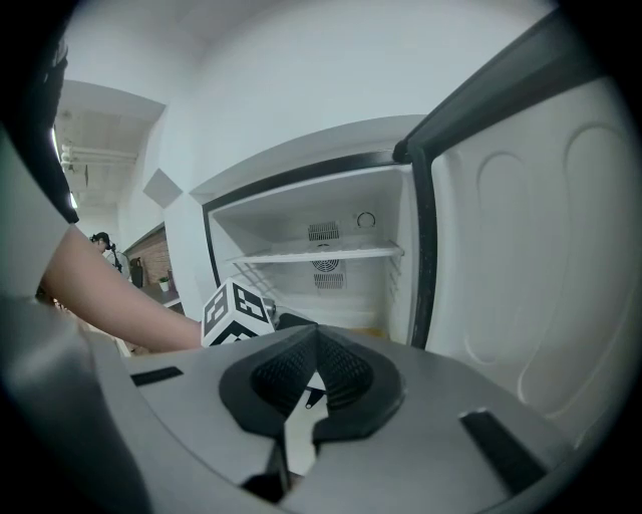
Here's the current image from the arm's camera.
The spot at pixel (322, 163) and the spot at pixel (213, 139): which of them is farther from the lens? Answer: spot at pixel (213, 139)
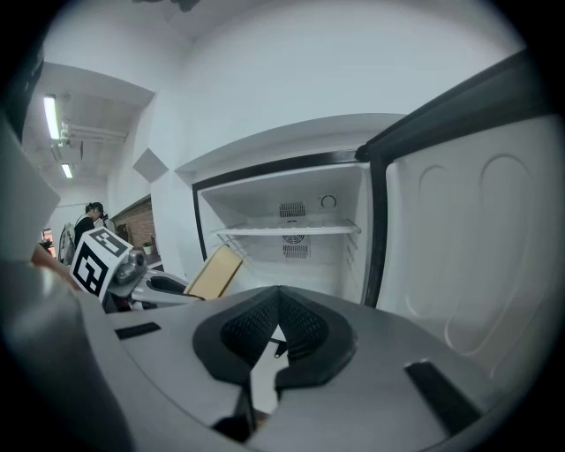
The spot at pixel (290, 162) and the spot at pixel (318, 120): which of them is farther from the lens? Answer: spot at pixel (318, 120)
